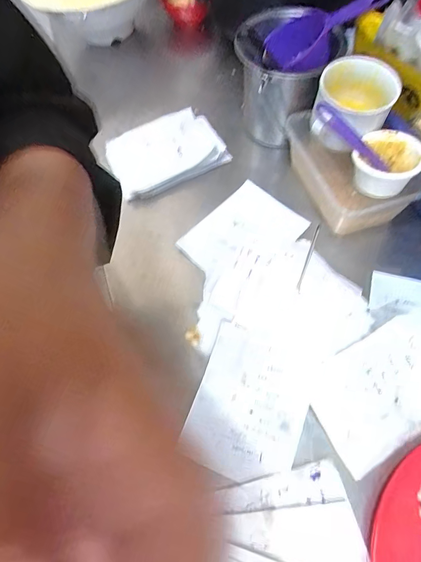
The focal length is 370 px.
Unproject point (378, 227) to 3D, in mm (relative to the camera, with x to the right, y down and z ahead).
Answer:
(209, -67, 458)

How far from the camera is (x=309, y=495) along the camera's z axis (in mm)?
324

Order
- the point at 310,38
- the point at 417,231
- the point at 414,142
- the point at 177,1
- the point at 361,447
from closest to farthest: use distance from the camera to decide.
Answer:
the point at 361,447, the point at 414,142, the point at 417,231, the point at 310,38, the point at 177,1

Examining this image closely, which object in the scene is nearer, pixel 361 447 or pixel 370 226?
pixel 361 447

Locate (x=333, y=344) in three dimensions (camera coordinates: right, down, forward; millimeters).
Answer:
(116, 61, 350)

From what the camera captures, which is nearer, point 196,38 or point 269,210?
point 269,210

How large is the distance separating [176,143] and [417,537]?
20.05 inches

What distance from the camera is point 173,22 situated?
0.661 m

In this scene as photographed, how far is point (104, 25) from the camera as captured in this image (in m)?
0.619

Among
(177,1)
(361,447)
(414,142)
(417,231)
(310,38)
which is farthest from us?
(177,1)

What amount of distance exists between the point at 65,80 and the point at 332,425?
0.359 meters

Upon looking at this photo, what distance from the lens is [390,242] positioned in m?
0.442

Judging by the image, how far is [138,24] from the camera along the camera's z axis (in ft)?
2.270

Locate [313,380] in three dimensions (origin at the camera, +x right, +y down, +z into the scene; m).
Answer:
(0.097, 0.093, 0.345)

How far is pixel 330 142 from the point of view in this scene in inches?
16.50

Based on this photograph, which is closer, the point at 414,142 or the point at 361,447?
the point at 361,447

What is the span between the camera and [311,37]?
1.609 feet

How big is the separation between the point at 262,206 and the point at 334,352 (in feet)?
0.719

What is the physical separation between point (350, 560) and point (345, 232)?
329mm

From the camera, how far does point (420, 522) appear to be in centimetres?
31.3

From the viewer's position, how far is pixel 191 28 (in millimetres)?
640

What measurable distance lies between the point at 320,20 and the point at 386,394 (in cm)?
43.9

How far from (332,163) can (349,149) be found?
2.6 centimetres
